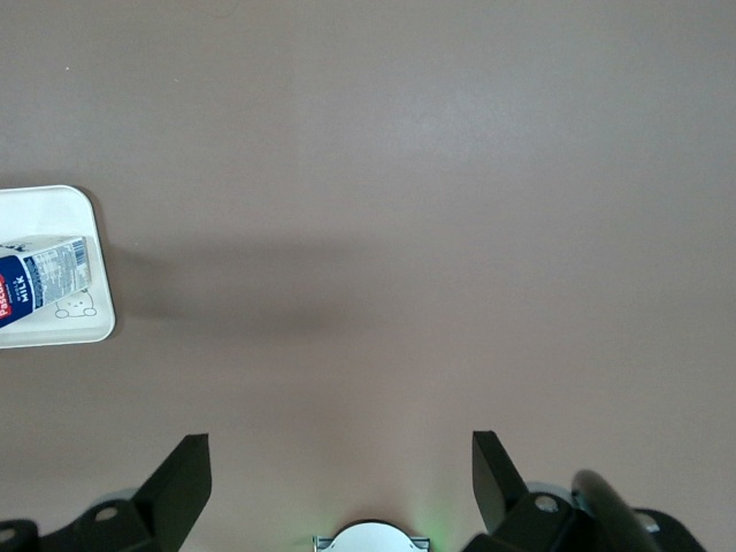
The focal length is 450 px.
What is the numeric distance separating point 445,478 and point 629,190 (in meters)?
0.49

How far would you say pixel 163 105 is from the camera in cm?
56.7

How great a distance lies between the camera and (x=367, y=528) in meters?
0.69

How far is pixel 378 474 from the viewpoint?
2.233 ft

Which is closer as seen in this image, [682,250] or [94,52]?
[94,52]

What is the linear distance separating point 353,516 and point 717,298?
2.044 ft

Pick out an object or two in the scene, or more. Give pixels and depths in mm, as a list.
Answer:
- milk (40, 283): 518 mm

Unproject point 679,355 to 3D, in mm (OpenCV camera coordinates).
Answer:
(443, 112, 633)

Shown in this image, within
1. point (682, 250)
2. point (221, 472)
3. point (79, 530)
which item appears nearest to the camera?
point (79, 530)

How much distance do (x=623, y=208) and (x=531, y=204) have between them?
4.86 inches

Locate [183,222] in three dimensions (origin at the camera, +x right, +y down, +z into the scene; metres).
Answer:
(-0.253, -0.075, 0.600)

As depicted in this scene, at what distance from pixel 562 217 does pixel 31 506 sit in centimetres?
91.7

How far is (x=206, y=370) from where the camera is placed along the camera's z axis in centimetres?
64.6

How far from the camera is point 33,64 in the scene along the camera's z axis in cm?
55.8

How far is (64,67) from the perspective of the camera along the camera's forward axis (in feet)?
1.83

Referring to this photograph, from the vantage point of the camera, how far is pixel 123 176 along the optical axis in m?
0.59

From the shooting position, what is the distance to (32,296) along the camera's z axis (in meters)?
0.51

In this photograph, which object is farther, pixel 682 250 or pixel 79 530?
pixel 682 250
